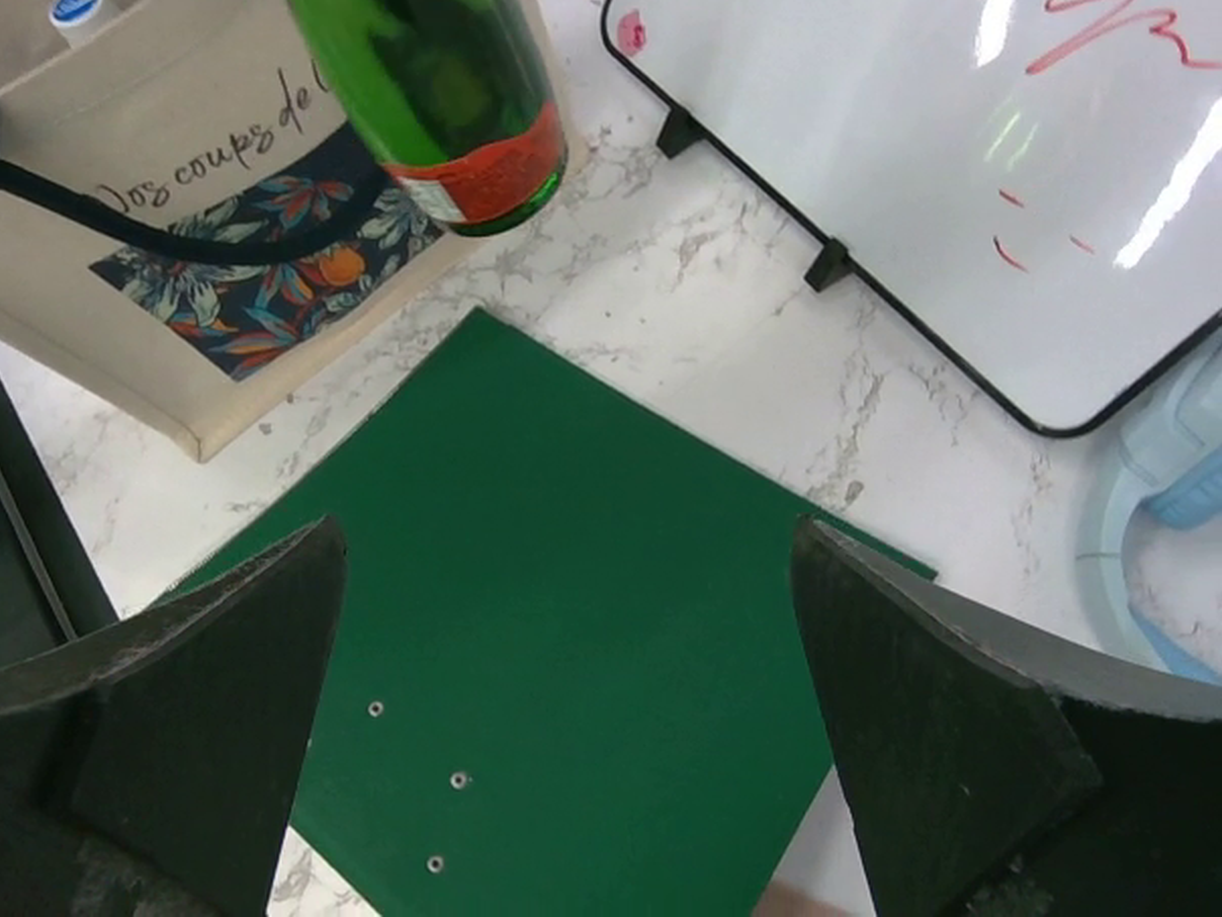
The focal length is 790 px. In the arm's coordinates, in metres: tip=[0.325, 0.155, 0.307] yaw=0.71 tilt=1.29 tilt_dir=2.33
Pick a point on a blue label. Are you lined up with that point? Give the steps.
Blue label: pixel (81, 1)
Where the gripper would land if lowered vertically: (653, 693)
Offset right in the picture ≈ -0.254 m
Offset up in the picture ≈ 0.312 m
Picture right, in the arm's axes = (cos(yaw), sin(yaw)) = (cos(0.71), sin(0.71)) = (0.758, 0.652)
Picture up, in the arm's axes = (-sin(yaw), cos(yaw)) = (-0.652, 0.758)
Move = offset right × picture right + offset up × picture up = -0.254 × (0.758, 0.652) + 0.312 × (-0.652, 0.758) = (-0.396, 0.071) m
Goal = tip + move = (0.325, 0.155) + (-0.396, 0.071) = (-0.071, 0.226) m
Distance to move = √((-0.396)² + 0.071²) = 0.402 m
Lined up (within 0.02 m)? 0.402 ≥ 0.02, so no
